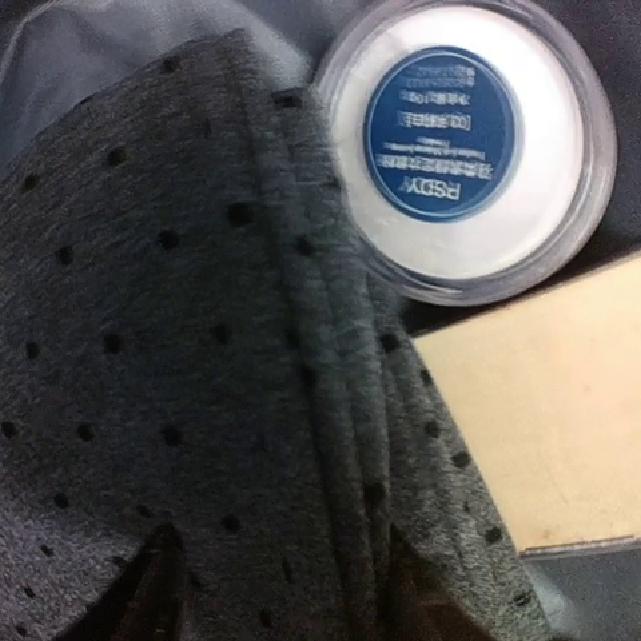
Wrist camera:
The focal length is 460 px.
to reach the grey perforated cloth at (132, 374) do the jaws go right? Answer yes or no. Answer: No.
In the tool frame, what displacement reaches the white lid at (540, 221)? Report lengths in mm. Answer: Using the gripper's own axes, the move from the fingertips to the white lid at (540, 221) is 48 millimeters right, 72 millimeters up and 11 millimeters forward.
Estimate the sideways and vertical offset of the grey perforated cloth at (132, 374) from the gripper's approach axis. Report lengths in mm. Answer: Move the gripper 28 millimeters left and 40 millimeters up.
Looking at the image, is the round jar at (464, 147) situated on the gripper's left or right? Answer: Looks like right.
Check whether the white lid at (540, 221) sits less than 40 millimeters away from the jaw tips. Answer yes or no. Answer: No.
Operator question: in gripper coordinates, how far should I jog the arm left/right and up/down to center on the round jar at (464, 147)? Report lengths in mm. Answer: The sideways and vertical offset from the gripper's axis to the round jar at (464, 147) is 35 millimeters right and 82 millimeters up.
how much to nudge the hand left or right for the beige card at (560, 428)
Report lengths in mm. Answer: Roughly 61 millimeters right.
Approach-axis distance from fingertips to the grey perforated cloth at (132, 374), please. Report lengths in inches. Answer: Roughly 0.4 inches.
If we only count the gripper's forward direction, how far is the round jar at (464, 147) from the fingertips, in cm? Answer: 2.0 centimeters ahead.
